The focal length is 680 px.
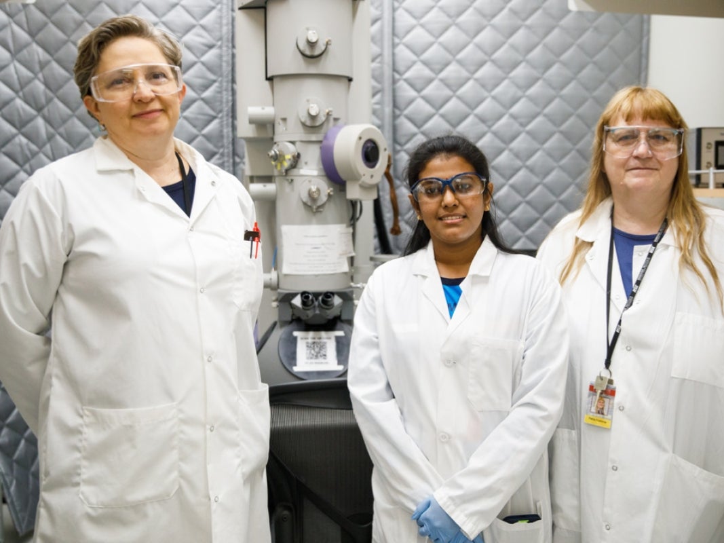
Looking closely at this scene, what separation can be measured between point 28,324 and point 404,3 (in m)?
1.98

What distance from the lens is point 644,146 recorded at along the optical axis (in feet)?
4.53

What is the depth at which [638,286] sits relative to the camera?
4.56ft

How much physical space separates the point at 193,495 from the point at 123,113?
0.72m

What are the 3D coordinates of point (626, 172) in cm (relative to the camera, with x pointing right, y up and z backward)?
(55, 21, -141)

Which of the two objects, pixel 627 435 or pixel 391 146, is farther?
pixel 391 146

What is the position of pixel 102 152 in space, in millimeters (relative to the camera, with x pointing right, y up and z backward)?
(-499, 229, -1313)

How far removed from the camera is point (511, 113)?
276cm

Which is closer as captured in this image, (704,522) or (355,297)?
(704,522)

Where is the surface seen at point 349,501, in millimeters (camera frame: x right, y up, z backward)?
(-31, -563, -1669)

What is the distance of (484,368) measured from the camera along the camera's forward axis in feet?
4.31

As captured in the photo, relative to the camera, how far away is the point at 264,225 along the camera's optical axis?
2167 millimetres

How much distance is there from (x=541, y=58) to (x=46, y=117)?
190 cm

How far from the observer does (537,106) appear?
9.08ft

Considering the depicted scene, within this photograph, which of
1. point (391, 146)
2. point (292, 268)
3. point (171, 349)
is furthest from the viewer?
point (391, 146)

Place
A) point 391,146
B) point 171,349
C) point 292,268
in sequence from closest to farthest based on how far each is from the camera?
1. point 171,349
2. point 292,268
3. point 391,146

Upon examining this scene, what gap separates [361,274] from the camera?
7.25 feet

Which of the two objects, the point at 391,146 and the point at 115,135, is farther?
the point at 391,146

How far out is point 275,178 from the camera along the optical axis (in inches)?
79.1

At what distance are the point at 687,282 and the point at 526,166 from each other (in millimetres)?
1502

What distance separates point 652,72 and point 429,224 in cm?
187

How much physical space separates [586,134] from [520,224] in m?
0.46

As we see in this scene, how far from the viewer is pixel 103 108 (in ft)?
4.21
